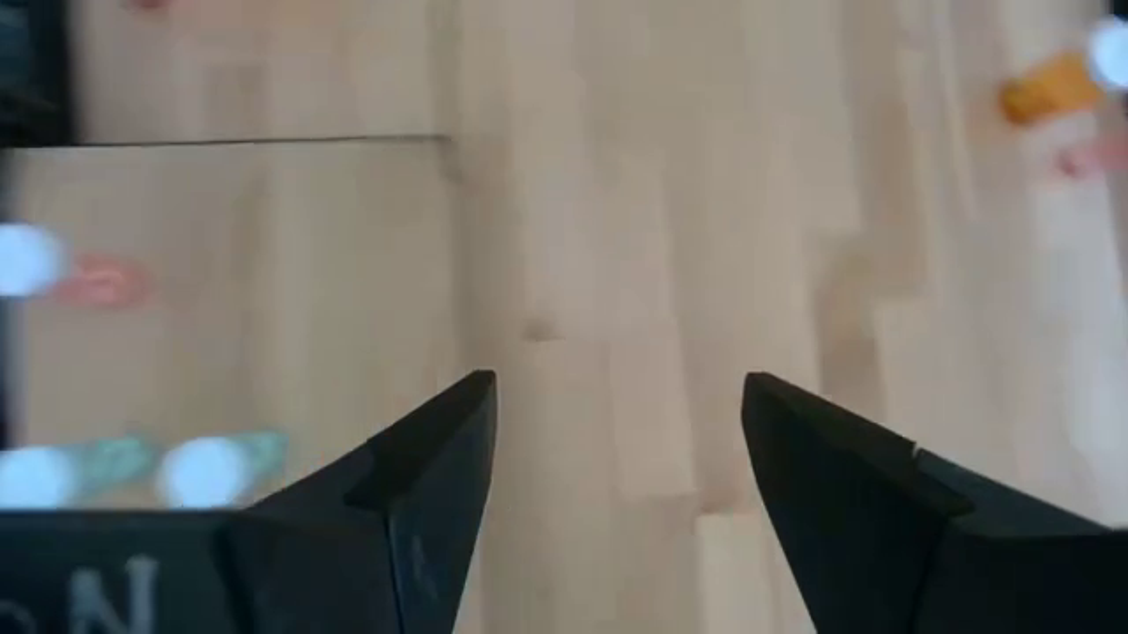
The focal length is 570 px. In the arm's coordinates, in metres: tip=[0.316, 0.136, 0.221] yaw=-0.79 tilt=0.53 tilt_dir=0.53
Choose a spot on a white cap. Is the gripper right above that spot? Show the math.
White cap: pixel (32, 254)
Where the gripper would land: (525, 406)
Error right in the picture ≈ -0.188 m
Error up in the picture ≈ 0.054 m
Picture right, in the arm's axes = (cos(yaw), sin(yaw)) = (cos(-0.79), sin(-0.79)) = (0.704, -0.710)
Picture up, in the arm's axes = (-sin(yaw), cos(yaw)) = (0.710, 0.704)
Move = error right · picture right + error up · picture up = -0.188 · (0.704, -0.710) + 0.054 · (0.710, 0.704) = (-0.094, 0.171) m
Target = tip + move = (0.316, 0.136) + (-0.094, 0.171) = (0.222, 0.307) m
Distance to move = √((-0.094)² + 0.171²) = 0.195 m
Lined up (within 0.02 m)? 0.195 ≥ 0.02, so no
